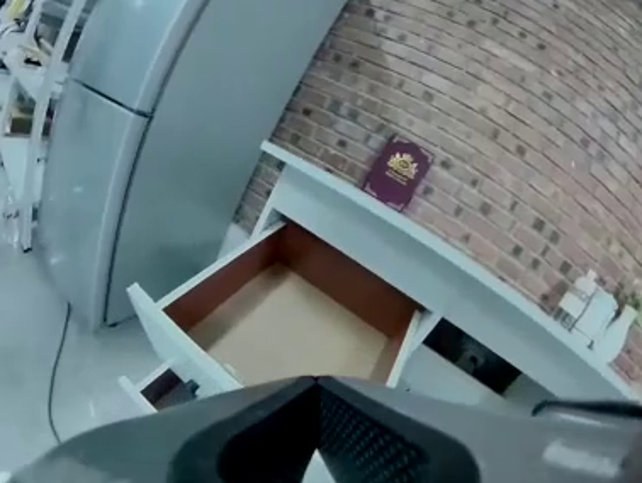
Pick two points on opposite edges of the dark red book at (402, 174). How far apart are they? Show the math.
True span: about 15.7 cm
Opposite edges: (375, 159), (418, 184)
Span in pixels = sqrt((418 - 375)^2 + (184 - 159)^2) = 50 px
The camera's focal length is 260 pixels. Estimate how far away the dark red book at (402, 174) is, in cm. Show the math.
Depth = focal length * true span / span in pixels = 260 * 15.7 / 50 = 81.6 cm
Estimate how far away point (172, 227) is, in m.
0.73
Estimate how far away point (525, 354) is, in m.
0.30
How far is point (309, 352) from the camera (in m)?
0.40
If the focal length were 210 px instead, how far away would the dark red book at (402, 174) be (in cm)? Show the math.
Depth = focal length * true span / span in pixels = 210 * 15.7 / 50 = 65.9 cm
